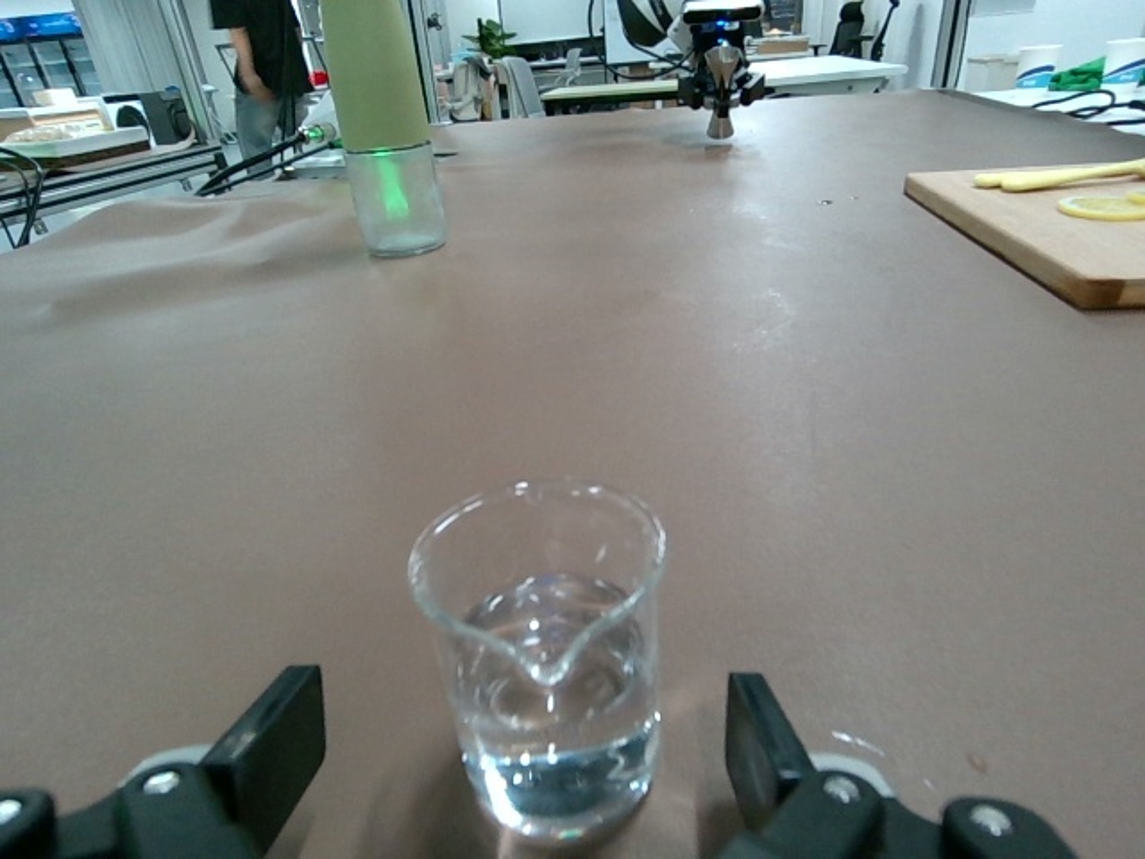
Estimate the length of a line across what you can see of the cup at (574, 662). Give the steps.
Actual size ≈ 5.6 cm
Edges: (441, 662), (657, 662)
Apparent size = 657 - 441 = 216 px
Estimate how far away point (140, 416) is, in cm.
33.8
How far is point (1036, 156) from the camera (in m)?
0.738
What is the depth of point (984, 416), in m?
0.276
